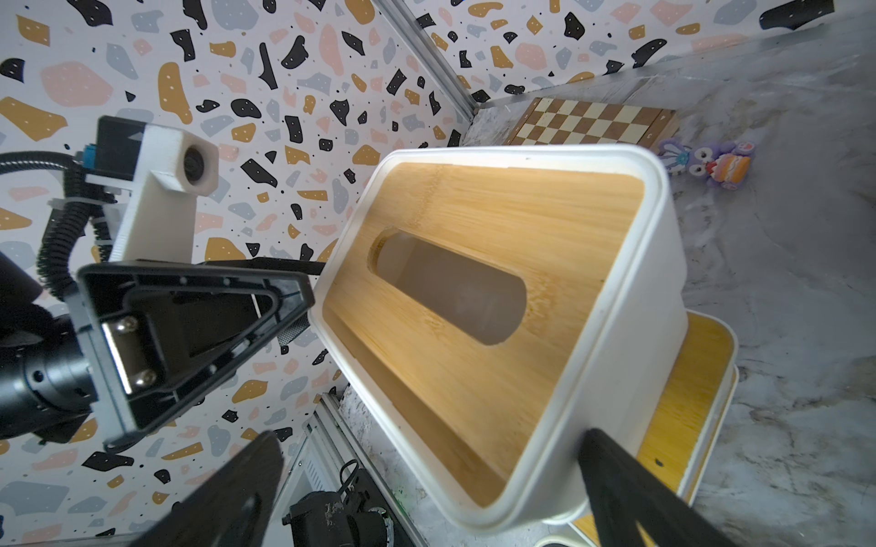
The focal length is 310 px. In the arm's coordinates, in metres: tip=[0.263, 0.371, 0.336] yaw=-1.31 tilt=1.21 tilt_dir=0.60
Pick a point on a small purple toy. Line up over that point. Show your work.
Small purple toy: pixel (716, 160)
Going straight down, the gripper lands at: (448, 449)
Error right in the image ≈ 0.163 m
Error up in the image ≈ 0.265 m
Image right, in the arm's axes = (cos(yaw), sin(yaw)) = (cos(-1.31), sin(-1.31)) = (0.258, -0.966)
Image up, in the arm's axes = (-sin(yaw), cos(yaw)) = (0.966, 0.258)
Move = error right * image right + error up * image up = 0.163 * (0.258, -0.966) + 0.265 * (0.966, 0.258) = (0.298, -0.089) m
Target = tip + move = (0.263, 0.371) + (0.298, -0.089) = (0.561, 0.282) m
Length of the move = sqrt(0.298^2 + (-0.089)^2) = 0.311 m
Lined up before the move (within 0.02 m)? 0.311 >= 0.02, so no
